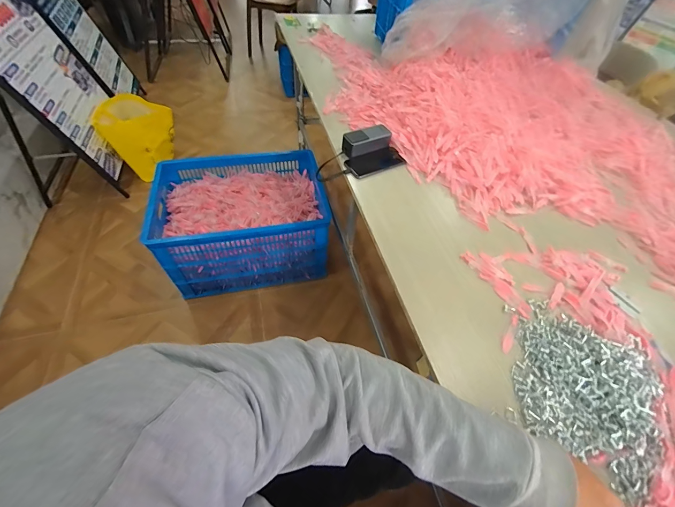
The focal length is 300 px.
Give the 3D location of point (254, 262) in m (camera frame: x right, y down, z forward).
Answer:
(-0.356, 0.040, 1.298)

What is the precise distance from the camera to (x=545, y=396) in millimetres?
462

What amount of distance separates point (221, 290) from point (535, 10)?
5.403 ft

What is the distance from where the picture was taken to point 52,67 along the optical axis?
60.76 inches

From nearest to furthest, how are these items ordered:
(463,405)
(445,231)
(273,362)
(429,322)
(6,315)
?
1. (273,362)
2. (463,405)
3. (429,322)
4. (445,231)
5. (6,315)

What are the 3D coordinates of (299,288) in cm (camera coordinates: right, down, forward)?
(-18.4, 16.9, 146.3)

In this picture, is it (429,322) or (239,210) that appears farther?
(239,210)

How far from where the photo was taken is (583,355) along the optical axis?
19.15 inches

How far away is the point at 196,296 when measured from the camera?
1.37 metres

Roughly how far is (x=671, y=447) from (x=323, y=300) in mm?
1144

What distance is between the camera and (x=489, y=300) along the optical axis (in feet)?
1.87

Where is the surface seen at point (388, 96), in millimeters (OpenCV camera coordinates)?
(163, -506, 976)

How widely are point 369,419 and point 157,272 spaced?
1408 mm

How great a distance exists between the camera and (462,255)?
25.01 inches

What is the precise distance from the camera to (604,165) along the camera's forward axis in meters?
0.86

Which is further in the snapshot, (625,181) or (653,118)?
(653,118)

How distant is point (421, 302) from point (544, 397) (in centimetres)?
22.9

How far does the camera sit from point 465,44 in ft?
3.66

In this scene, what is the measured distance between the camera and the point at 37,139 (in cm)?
167.8

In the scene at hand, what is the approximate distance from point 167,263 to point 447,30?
4.264 feet

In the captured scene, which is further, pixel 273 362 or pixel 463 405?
pixel 463 405

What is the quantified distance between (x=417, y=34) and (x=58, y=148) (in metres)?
2.04

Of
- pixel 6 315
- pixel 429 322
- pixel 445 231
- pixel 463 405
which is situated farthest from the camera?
pixel 6 315
